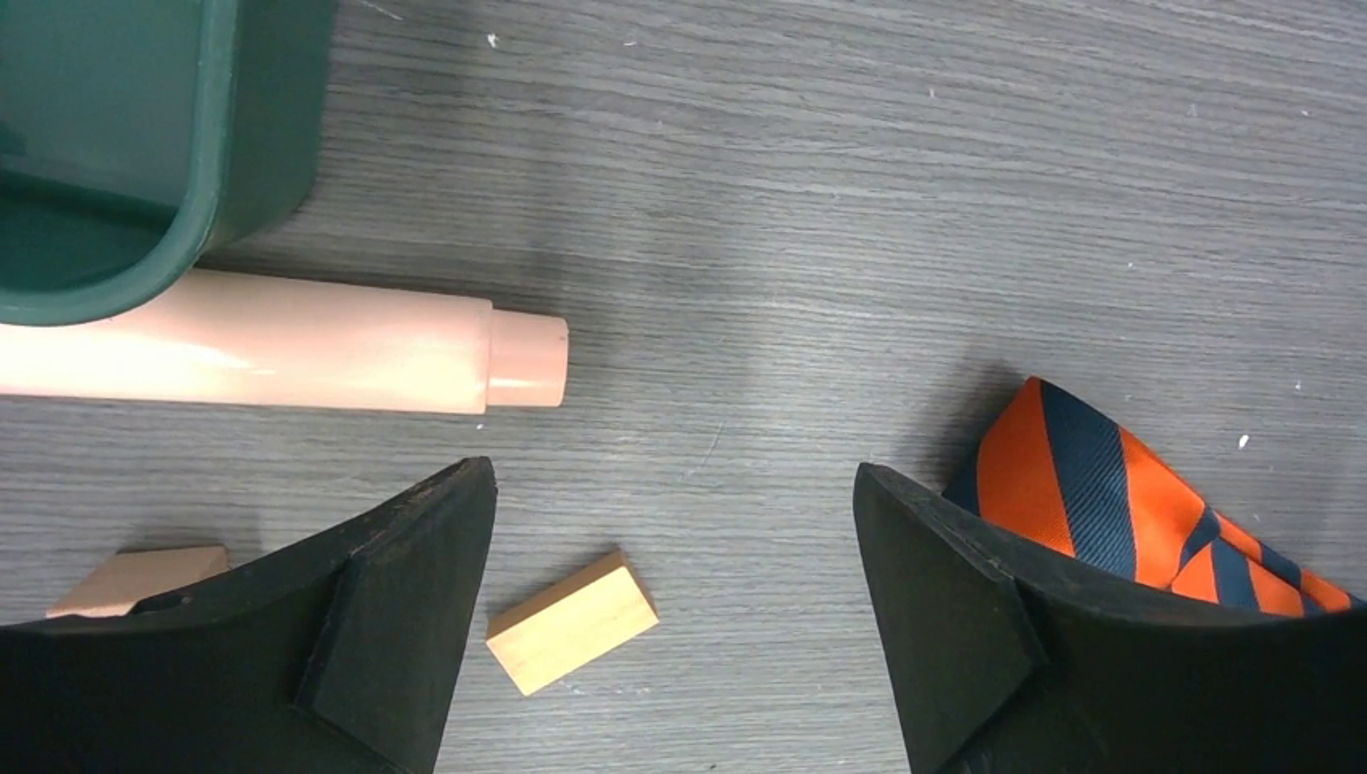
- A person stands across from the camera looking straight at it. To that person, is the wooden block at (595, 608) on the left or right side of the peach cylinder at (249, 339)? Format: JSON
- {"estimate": "left"}
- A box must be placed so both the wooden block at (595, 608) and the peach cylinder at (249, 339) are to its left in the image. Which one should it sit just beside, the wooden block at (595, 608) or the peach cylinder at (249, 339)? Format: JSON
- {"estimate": "the wooden block"}
